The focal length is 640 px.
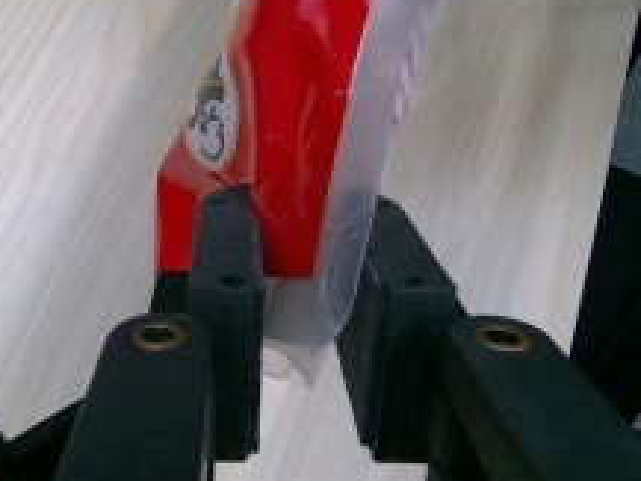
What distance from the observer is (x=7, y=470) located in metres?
0.058

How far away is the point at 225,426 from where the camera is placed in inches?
3.42

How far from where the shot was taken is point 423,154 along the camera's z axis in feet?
1.092

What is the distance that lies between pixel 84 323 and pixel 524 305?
201 millimetres

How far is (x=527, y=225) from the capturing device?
32.9 centimetres

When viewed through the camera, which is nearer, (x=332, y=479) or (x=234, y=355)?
(x=234, y=355)

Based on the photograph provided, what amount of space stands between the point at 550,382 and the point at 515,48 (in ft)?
1.101

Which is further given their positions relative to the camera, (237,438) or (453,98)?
(453,98)

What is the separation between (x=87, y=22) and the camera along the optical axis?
0.322 metres

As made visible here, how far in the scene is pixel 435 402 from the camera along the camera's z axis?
3.34 inches

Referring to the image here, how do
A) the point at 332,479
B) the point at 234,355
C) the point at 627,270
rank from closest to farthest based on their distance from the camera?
1. the point at 234,355
2. the point at 332,479
3. the point at 627,270

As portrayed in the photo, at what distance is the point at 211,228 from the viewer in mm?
98

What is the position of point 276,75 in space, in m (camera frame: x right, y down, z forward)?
(-0.007, -0.027, 0.103)

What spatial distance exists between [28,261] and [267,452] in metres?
0.132

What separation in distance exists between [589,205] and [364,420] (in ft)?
0.938

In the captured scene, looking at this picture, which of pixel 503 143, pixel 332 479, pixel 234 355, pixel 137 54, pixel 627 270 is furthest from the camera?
pixel 627 270

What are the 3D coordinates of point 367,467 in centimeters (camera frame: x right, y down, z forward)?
(1.9, 9.4, 26.8)

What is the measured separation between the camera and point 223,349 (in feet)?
0.275

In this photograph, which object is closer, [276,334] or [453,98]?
[276,334]

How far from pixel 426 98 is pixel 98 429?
12.28 inches

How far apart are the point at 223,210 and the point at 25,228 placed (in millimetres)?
205

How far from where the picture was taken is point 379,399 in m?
0.088

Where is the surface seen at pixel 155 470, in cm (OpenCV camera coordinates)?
(-1.5, 2.0, 5.5)
